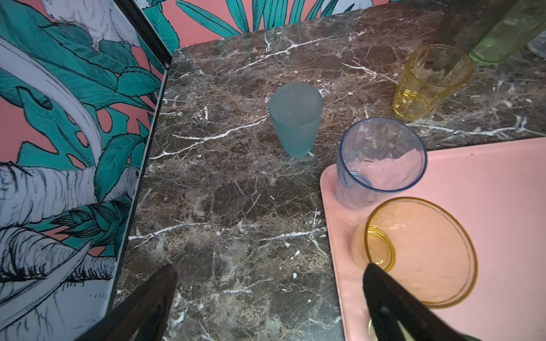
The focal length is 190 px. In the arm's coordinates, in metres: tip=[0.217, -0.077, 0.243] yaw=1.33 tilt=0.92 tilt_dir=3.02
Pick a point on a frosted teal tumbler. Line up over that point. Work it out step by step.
Frosted teal tumbler: pixel (294, 108)
Spot straight below the gripper: (289, 266)
Gap right in the picture ~ 0.025 m
Gap up in the picture ~ 0.195 m
Picture right, in the arm's axes = (cos(yaw), sin(yaw)) = (cos(1.33), sin(1.33)) = (0.238, 0.971)
Picture up, in the arm's axes = (-sin(yaw), cos(yaw)) = (-0.971, 0.238)
Move = gap right * picture right + gap up * picture up = 0.025 * (0.238, 0.971) + 0.195 * (-0.971, 0.238) = (-0.183, 0.071) m
Target = tip + move = (0.217, -0.077) + (-0.183, 0.071) = (0.034, -0.006) m
Length of the move = sqrt((-0.183)**2 + 0.071**2) = 0.196 m
Lined up to begin with (within 0.02 m)? 0.196 >= 0.02, so no
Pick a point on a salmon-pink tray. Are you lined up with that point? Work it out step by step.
Salmon-pink tray: pixel (486, 181)
Spot straight below the gripper: (289, 266)
Gap right in the picture ~ 0.309 m
Gap up in the picture ~ 0.107 m
Picture right, in the arm's axes = (cos(yaw), sin(yaw)) = (cos(1.33), sin(1.33)) = (0.238, 0.971)
Picture up, in the arm's axes = (-sin(yaw), cos(yaw)) = (-0.971, 0.238)
Move = gap right * picture right + gap up * picture up = 0.309 * (0.238, 0.971) + 0.107 * (-0.971, 0.238) = (-0.030, 0.326) m
Target = tip + move = (0.217, -0.077) + (-0.030, 0.326) = (0.187, 0.249) m
Length of the move = sqrt((-0.030)**2 + 0.326**2) = 0.327 m
Lined up (within 0.02 m)? 0.327 >= 0.02, so no
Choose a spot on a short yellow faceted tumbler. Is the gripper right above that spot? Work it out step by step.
Short yellow faceted tumbler: pixel (438, 65)
Spot straight below the gripper: (289, 266)
Gap right in the picture ~ 0.268 m
Gap up in the picture ~ 0.278 m
Picture right, in the arm's axes = (cos(yaw), sin(yaw)) = (cos(1.33), sin(1.33)) = (0.238, 0.971)
Picture up, in the arm's axes = (-sin(yaw), cos(yaw)) = (-0.971, 0.238)
Move = gap right * picture right + gap up * picture up = 0.268 * (0.238, 0.971) + 0.278 * (-0.971, 0.238) = (-0.206, 0.326) m
Target = tip + move = (0.217, -0.077) + (-0.206, 0.326) = (0.011, 0.249) m
Length of the move = sqrt((-0.206)**2 + 0.326**2) = 0.386 m
Lined up (within 0.02 m)? 0.386 >= 0.02, so no
